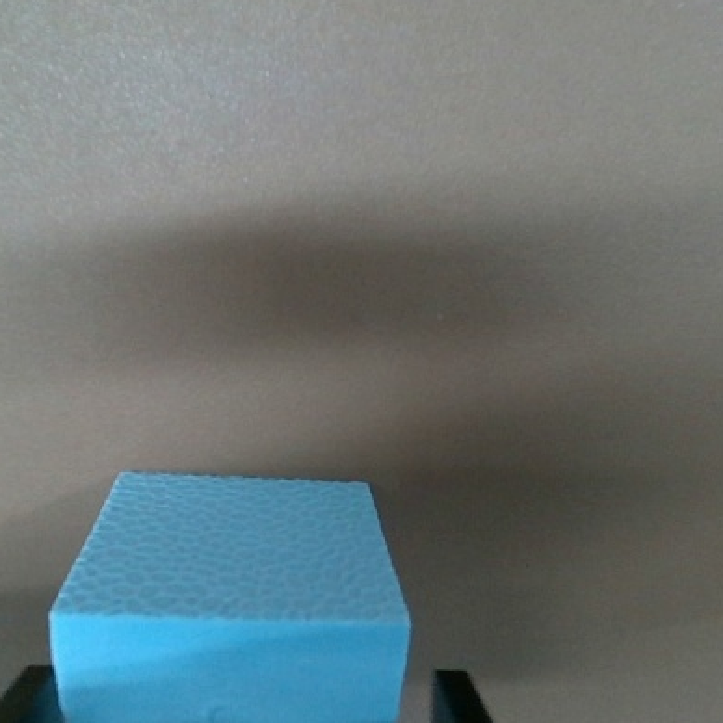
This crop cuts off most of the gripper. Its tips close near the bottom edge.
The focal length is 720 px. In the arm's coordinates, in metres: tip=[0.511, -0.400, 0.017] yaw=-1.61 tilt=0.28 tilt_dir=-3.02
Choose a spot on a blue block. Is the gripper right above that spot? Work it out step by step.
Blue block: at (233, 541)
Going straight down, the gripper lands at: (248, 691)
Error right in the image ≈ -0.001 m
Error up in the image ≈ 0.046 m
Image right, in the arm's axes = (cos(yaw), sin(yaw)) = (cos(-1.61), sin(-1.61)) = (-0.039, -0.999)
Image up, in the arm's axes = (-sin(yaw), cos(yaw)) = (0.999, -0.039)
Move = error right · image right + error up · image up = -0.001 · (-0.039, -0.999) + 0.046 · (0.999, -0.039) = (0.046, -0.001) m
New position = tip + move = (0.511, -0.400) + (0.046, -0.001) = (0.557, -0.401) m
Distance to move = √(0.046² + (-0.001)²) = 0.046 m
Lined up (within 0.02 m)? 0.046 ≥ 0.02, so no
